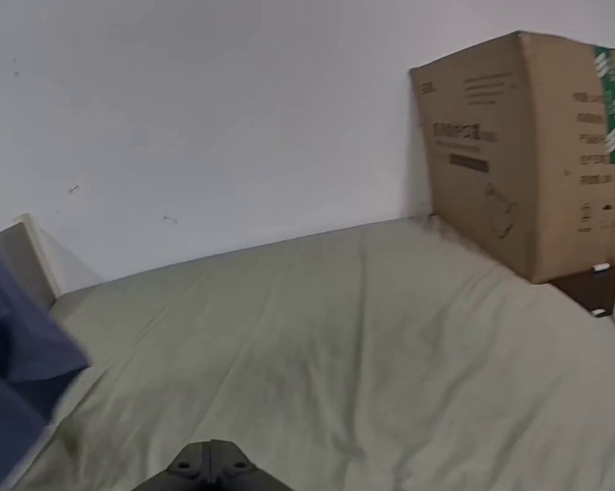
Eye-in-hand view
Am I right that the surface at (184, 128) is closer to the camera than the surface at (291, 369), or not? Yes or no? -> No.
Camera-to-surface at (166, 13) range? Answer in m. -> Approximately 0.927 m.
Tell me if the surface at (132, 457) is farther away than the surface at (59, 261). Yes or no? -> No.
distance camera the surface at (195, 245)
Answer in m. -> Approximately 1.172 m.
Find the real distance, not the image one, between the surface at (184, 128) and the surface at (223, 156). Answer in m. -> Approximately 0.161 m.
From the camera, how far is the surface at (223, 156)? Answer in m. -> Approximately 1.095 m.
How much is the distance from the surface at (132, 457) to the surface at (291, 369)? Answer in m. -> Approximately 0.271 m.
